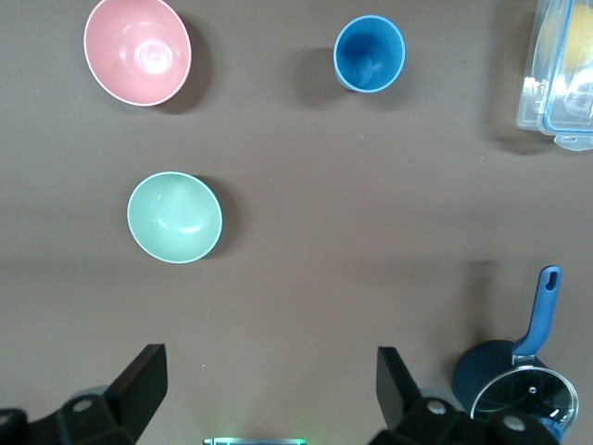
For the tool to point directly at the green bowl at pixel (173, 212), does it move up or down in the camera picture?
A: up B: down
A
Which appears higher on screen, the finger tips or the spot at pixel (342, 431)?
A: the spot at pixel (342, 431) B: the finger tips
B
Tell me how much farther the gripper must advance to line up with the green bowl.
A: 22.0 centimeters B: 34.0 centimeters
B
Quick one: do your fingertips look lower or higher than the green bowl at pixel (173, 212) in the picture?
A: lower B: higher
A
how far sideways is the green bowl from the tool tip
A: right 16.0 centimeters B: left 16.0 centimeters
B
